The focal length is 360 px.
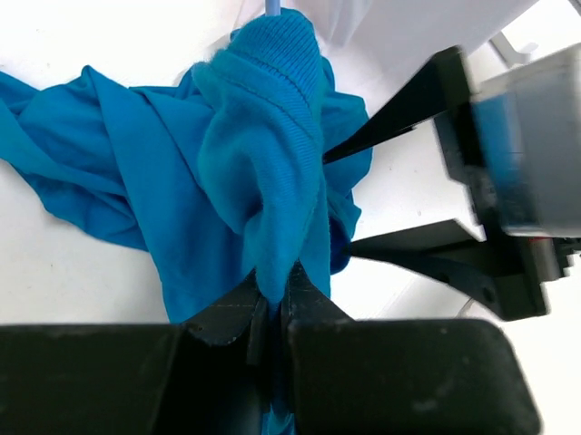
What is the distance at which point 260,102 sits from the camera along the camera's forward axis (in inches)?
3.95

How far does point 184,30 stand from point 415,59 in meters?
0.24

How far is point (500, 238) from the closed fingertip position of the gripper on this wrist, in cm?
9.8

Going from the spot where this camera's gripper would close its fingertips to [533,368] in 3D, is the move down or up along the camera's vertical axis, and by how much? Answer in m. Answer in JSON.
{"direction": "down", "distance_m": 0.160}

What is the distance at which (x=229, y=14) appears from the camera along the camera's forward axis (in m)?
0.38

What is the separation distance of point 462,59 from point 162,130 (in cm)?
23.1

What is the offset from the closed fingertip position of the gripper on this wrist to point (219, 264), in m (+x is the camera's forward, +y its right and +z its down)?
(0.113, -0.049, 0.014)

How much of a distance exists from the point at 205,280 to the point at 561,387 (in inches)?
18.01

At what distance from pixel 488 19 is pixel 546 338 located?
14.78 inches

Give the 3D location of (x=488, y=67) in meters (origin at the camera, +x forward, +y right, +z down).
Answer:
(0.479, 0.267, -0.212)

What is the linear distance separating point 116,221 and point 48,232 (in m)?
0.06

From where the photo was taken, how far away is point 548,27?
20.77 inches

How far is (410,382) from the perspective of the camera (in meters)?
0.03

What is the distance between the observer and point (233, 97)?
0.10m

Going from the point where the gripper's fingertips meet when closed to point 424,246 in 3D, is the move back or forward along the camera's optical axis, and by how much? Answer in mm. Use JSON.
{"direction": "forward", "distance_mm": 46}

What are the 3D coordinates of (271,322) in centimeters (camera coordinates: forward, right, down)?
(9.8, -0.6, 2.8)

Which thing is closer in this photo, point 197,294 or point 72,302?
point 197,294

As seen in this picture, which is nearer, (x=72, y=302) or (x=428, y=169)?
(x=72, y=302)

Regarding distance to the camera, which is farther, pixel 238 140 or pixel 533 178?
pixel 238 140

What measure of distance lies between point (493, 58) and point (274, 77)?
1.675ft

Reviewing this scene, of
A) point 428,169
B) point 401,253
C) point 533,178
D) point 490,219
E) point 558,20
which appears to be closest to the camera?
point 533,178

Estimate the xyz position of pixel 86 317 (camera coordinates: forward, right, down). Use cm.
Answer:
(30.0, -17.6, 8.1)

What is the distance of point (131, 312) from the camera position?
0.31 metres

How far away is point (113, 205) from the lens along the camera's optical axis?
306 mm

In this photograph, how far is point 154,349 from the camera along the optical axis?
33mm

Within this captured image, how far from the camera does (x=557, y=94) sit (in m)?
0.07

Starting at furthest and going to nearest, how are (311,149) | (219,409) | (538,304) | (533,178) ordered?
(538,304)
(311,149)
(533,178)
(219,409)
